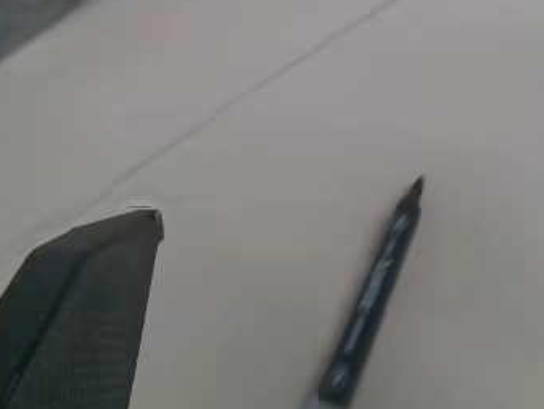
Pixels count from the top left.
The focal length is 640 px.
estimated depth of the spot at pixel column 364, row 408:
18.2 cm
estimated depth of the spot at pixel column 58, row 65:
34.1 cm
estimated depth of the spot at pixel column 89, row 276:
7.6 cm
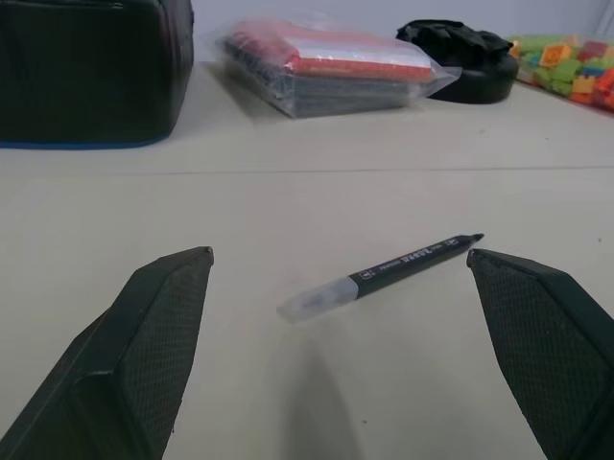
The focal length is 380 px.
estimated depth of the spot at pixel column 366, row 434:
12.6 cm
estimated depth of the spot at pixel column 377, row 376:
14.4 cm
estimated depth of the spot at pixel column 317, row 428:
12.7 cm
